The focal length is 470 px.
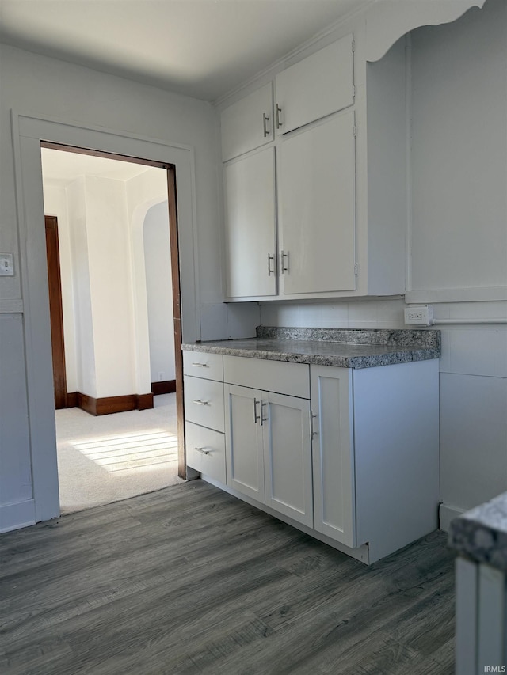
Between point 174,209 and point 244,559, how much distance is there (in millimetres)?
2025

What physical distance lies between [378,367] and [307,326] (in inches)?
39.5

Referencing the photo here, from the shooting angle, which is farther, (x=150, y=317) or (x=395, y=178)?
(x=150, y=317)

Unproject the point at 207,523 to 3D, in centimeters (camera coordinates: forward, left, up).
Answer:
(238, 23, -94)

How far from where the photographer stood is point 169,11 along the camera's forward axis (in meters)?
2.05

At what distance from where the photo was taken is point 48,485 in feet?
8.09

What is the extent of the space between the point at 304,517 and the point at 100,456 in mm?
2011

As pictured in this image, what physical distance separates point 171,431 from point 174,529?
194cm

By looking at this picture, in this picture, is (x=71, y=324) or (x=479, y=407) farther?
(x=71, y=324)

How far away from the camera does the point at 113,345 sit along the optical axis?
5.12 meters

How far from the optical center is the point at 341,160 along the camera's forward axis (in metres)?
2.20

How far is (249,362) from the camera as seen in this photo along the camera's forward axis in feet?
7.71

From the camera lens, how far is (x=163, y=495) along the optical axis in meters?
2.75

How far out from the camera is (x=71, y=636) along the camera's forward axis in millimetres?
1580

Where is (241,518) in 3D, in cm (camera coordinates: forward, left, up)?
(242, 6, -93)

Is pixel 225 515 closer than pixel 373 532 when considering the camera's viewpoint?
No

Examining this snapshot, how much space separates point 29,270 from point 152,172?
255 centimetres

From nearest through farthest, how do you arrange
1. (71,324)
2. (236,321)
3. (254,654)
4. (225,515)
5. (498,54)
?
(254,654)
(498,54)
(225,515)
(236,321)
(71,324)

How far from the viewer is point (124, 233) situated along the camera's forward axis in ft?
16.9

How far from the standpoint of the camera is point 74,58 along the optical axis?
245cm

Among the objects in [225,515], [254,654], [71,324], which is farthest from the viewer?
[71,324]

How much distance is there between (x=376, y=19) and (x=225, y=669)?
251 centimetres

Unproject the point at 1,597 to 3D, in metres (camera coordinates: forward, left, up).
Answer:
(1.82, 0.98, -1.00)
